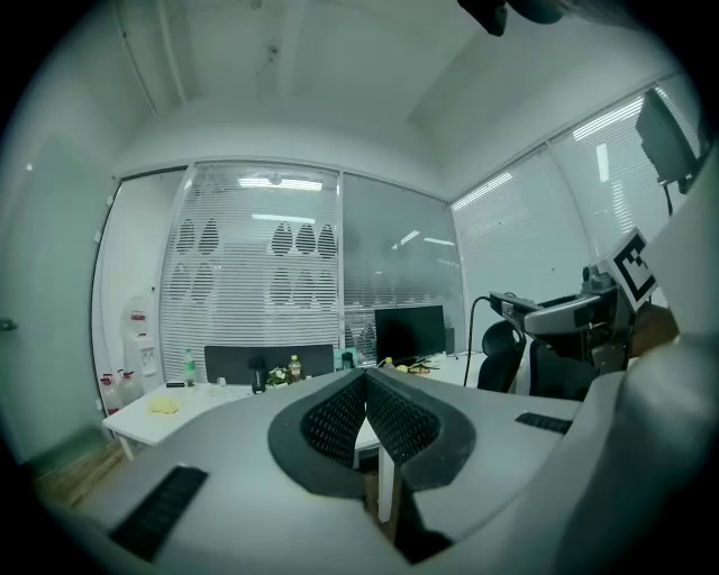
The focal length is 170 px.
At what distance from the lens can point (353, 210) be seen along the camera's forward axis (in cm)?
125.4

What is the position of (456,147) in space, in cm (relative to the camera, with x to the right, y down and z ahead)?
(113.3, -166.1, 151.1)

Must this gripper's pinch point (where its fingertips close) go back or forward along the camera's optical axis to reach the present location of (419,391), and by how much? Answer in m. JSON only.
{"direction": "back", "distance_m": 0.037}

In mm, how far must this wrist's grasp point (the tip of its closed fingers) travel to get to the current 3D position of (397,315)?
1011

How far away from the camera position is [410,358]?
1.086 m

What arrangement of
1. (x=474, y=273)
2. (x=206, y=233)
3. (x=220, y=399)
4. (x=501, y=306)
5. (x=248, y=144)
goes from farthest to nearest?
(x=474, y=273)
(x=248, y=144)
(x=206, y=233)
(x=220, y=399)
(x=501, y=306)

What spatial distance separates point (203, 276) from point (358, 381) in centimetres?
125.6

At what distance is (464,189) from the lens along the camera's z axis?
1498mm

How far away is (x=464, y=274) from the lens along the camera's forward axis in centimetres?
157.9

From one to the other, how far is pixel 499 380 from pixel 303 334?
1.080m

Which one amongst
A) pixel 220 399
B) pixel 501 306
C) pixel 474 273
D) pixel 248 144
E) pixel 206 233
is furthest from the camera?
pixel 474 273

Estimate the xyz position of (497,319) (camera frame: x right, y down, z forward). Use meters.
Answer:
(1.208, 0.287, 1.257)

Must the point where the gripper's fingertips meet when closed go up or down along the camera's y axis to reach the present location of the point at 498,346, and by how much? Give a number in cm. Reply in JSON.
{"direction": "down", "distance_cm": 23.2}

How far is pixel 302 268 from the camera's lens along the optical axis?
1.096 meters

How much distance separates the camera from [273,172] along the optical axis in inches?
41.83

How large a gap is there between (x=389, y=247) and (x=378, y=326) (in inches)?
25.52

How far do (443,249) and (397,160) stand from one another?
103.7 centimetres

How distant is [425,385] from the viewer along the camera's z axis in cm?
7.8

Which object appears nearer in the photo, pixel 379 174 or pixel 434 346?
pixel 434 346

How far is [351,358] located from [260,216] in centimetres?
111.8

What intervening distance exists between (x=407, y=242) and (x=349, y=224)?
1.693ft

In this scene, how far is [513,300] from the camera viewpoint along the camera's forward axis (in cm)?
17.4

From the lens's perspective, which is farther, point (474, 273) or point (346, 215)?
point (474, 273)

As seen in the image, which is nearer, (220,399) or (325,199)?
(220,399)

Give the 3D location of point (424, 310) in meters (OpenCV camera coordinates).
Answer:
(0.456, 0.169, 1.178)

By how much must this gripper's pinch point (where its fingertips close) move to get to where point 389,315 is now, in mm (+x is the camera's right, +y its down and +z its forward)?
(172, 124, 952)

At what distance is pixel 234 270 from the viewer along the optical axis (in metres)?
0.931
